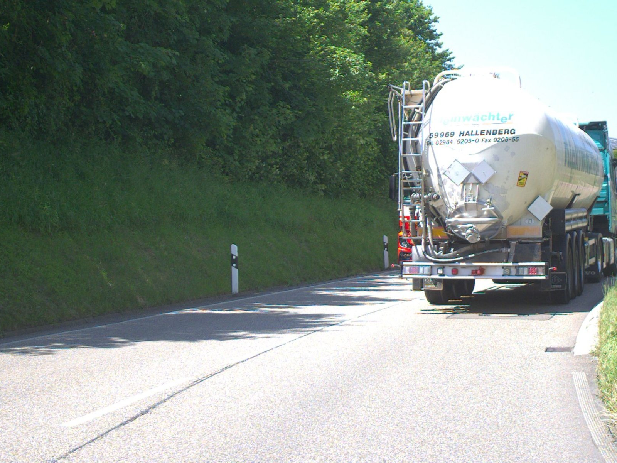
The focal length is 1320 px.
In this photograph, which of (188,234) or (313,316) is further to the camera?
(188,234)

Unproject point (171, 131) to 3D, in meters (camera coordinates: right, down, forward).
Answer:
(-3.49, -2.52, 33.70)

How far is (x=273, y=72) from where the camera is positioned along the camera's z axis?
1589 inches

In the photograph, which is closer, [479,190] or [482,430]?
[482,430]

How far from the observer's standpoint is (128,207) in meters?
27.2

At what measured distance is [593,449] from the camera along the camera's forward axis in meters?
8.77

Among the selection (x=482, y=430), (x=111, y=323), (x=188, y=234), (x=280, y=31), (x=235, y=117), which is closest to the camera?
(x=482, y=430)

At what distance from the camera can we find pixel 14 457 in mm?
8503

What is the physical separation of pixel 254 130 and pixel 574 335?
871 inches

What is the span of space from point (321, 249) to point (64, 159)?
11224 mm

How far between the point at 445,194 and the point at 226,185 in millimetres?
13978

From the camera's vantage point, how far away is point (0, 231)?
21.6 m

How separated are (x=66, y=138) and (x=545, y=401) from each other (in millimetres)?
19977

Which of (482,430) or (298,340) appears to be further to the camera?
(298,340)

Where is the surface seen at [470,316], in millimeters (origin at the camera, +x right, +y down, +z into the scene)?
(2507, 1309, 20391)

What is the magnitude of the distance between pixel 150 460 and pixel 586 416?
3697 mm

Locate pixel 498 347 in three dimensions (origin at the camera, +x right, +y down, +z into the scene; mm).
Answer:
(2258, 1365, 15647)

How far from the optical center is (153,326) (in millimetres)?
19186

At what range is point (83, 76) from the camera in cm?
2699

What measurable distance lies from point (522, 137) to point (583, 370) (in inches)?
296

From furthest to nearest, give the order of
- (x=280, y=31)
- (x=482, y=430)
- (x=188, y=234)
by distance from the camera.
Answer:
1. (x=280, y=31)
2. (x=188, y=234)
3. (x=482, y=430)

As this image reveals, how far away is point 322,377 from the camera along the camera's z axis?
1275 cm

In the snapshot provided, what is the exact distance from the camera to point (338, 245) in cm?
3924
